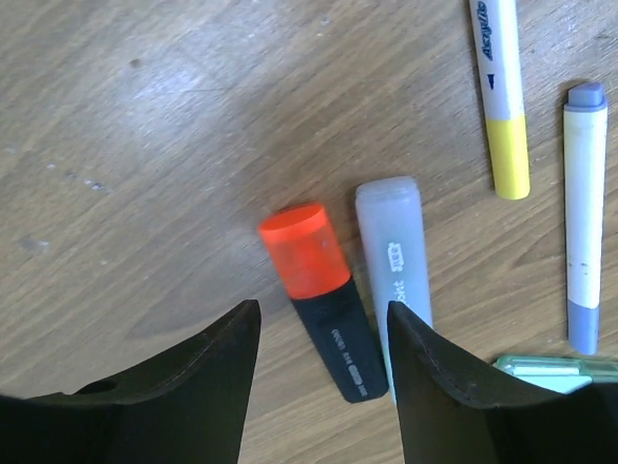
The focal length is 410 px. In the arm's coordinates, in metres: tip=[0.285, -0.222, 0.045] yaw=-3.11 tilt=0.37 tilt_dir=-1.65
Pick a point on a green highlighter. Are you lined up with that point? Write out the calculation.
Green highlighter: at (559, 374)
Going straight down, the gripper lands at: (322, 290)
Error right in the image: about 0.113 m
Error up in the image: about -0.059 m
Image right, in the arm's axes = (cos(yaw), sin(yaw)) = (cos(-3.11), sin(-3.11)) = (-1.000, -0.032)
Image up, in the arm's axes = (-sin(yaw), cos(yaw)) = (0.032, -1.000)
Move = error right * image right + error up * image up = 0.113 * (-1.000, -0.032) + (-0.059) * (0.032, -1.000) = (-0.115, 0.055) m
New position = tip + move = (0.285, -0.222) + (-0.115, 0.055) = (0.170, -0.167) m
Distance to move = sqrt((-0.115)^2 + 0.055^2) = 0.127 m
Lined up (within 0.02 m)? 0.127 >= 0.02, so no
